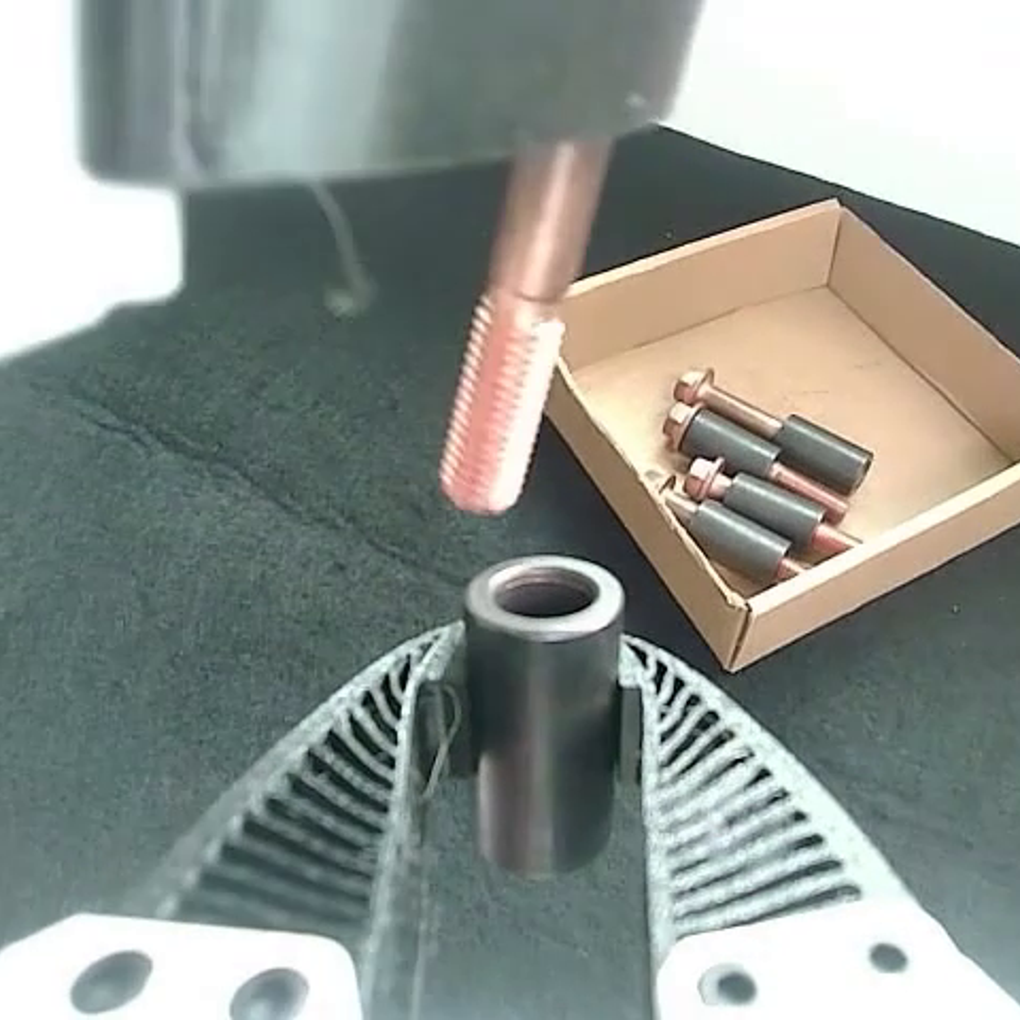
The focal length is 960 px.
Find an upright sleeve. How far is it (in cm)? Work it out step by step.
Position in the image: (542, 734)
Edges: (527, 874), (550, 556)
Size in the image = sqrt((550 - 527)^2 + (874 - 556)^2) = 319 px
Actual size: about 4.4 cm
Depth = focal length * actual size / size in the image = 960 * 4.4 / 319 = 13.2 cm
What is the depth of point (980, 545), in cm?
38.0
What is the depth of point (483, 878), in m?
0.294
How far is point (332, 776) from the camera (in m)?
0.102
